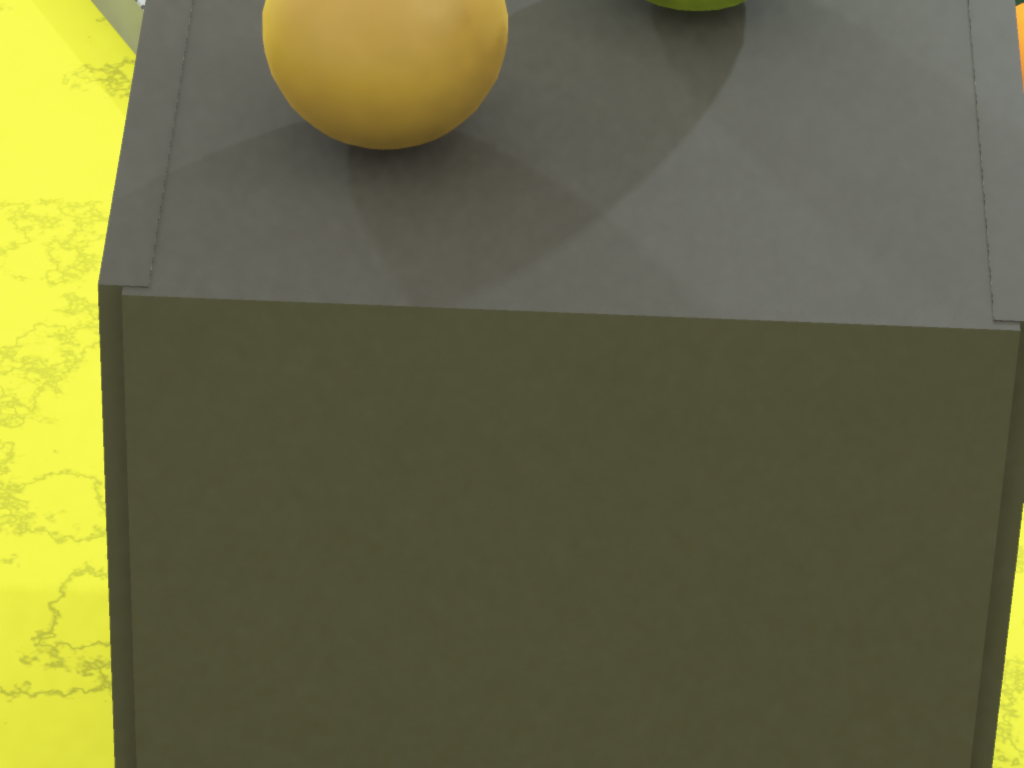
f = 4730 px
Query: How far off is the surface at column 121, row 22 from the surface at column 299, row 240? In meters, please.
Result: 0.67
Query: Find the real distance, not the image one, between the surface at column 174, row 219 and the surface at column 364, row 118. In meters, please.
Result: 0.06
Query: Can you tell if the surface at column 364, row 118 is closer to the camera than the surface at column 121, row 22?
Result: yes
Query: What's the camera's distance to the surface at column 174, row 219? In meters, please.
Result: 1.27
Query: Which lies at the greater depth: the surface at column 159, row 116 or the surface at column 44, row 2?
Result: surface at column 44, row 2
